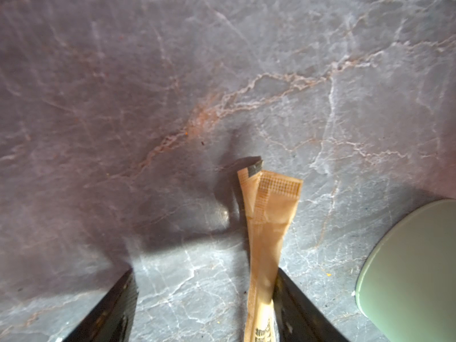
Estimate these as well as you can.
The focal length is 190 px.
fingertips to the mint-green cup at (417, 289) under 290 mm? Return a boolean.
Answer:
true
